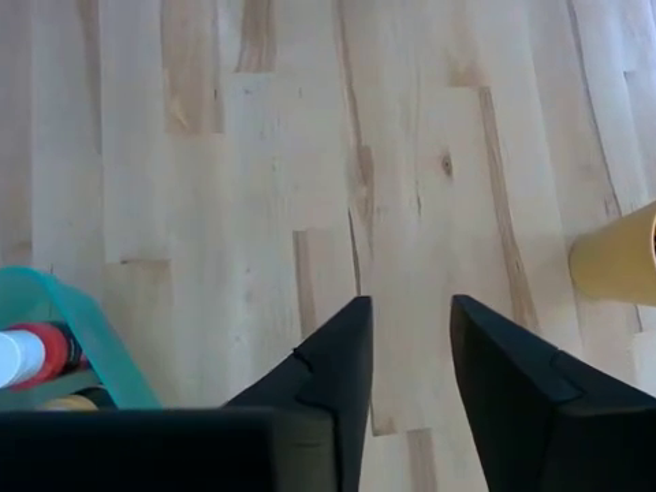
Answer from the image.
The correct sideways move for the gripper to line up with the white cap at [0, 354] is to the left.
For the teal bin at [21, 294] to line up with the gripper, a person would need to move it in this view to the right.
